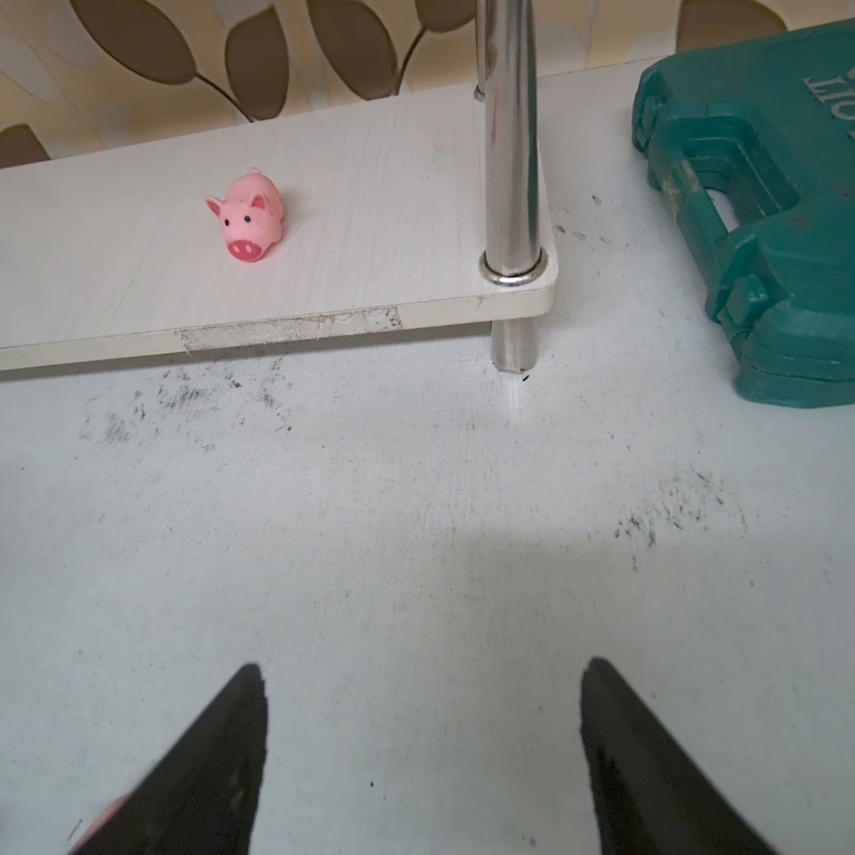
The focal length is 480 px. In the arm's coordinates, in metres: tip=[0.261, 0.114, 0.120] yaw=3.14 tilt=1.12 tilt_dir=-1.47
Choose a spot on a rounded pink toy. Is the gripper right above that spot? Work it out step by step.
Rounded pink toy: at (252, 209)
Spot straight below the gripper: (473, 750)
Error right in the image ≈ -0.097 m
Error up in the image ≈ 0.228 m
Image right, in the arm's axes = (cos(yaw), sin(yaw)) = (cos(3.14), sin(3.14)) = (-1.000, 0.002)
Image up, in the arm's axes = (-sin(yaw), cos(yaw)) = (-0.002, -1.000)
Move = error right × image right + error up × image up = -0.097 × (-1.000, 0.002) + 0.228 × (-0.002, -1.000) = (0.097, -0.228) m
New position = tip + move = (0.261, 0.114) + (0.097, -0.228) = (0.358, -0.114) m
Length of the move = √(0.097² + (-0.228)²) = 0.248 m
Lined up (within 0.02 m)? 0.248 ≥ 0.02, so no
